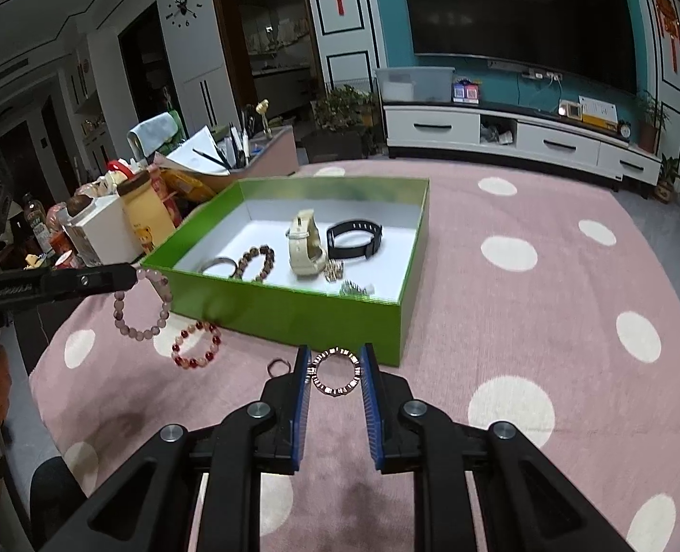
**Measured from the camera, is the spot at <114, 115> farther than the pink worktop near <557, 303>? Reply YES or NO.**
YES

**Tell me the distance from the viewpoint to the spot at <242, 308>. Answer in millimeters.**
243 mm

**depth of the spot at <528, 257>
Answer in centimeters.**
30.1 cm

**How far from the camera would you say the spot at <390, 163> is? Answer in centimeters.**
56.3 cm

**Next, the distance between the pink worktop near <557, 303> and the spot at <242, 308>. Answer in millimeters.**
309 mm

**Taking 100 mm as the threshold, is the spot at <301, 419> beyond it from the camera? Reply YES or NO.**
NO

